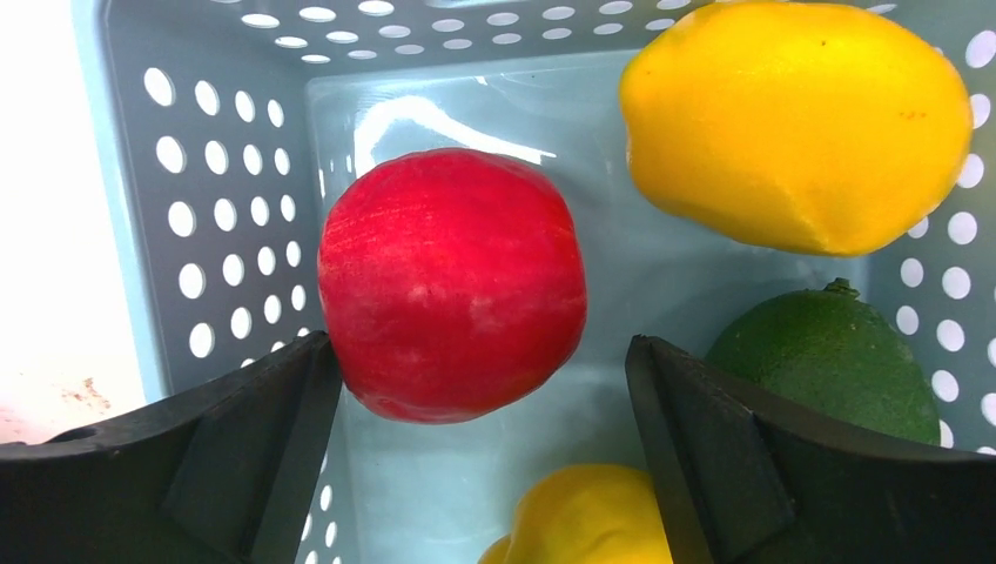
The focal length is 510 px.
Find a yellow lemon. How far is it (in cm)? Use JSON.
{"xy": [796, 106], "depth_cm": 10.8}
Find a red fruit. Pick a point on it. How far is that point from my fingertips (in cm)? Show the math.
Where the fingertips would meet: at (483, 344), depth ~ 14.9 cm
Red fruit: at (455, 294), depth ~ 11.3 cm
Forward = object depth - fingertip depth = 11.3 - 14.9 = -3.6 cm
Right of the fingertips ~ -0.6 cm
Down from the fingertips ~ -1.5 cm
Straight-line distance = sqrt(forward**2 + right**2 + down**2) = sqrt((-3.6)**2 + (-0.6)**2 + (-1.5)**2) = 3.9 cm
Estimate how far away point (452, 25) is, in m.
0.14
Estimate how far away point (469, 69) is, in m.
0.17
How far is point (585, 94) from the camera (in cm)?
17.0
